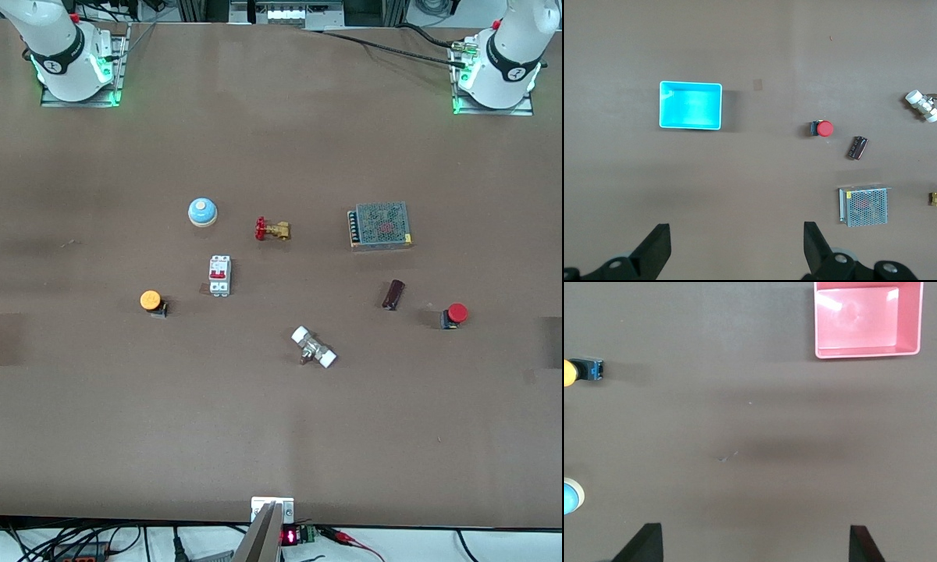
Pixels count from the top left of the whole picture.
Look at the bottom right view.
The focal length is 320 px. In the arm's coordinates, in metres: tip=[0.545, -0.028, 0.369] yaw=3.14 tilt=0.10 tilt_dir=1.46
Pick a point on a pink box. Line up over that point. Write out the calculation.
Pink box: at (870, 314)
Spot straight below the gripper: (773, 405)
Gap right in the picture ≈ 0.151 m
Gap up in the picture ≈ 0.142 m
Picture right, in the arm's axes = (cos(yaw), sin(yaw)) = (cos(3.14), sin(3.14)) = (-1.000, 0.002)
Picture up, in the arm's axes = (-sin(yaw), cos(yaw)) = (-0.002, -1.000)
Move = gap right × picture right + gap up × picture up = 0.151 × (-1.000, 0.002) + 0.142 × (-0.002, -1.000) = (-0.151, -0.142) m
New position = tip + move = (0.545, -0.028) + (-0.151, -0.142) = (0.394, -0.170) m
Length of the move = √((-0.151)² + (-0.142)²) = 0.207 m
Lined up before the move (within 0.02 m)? 0.207 ≥ 0.02, so no
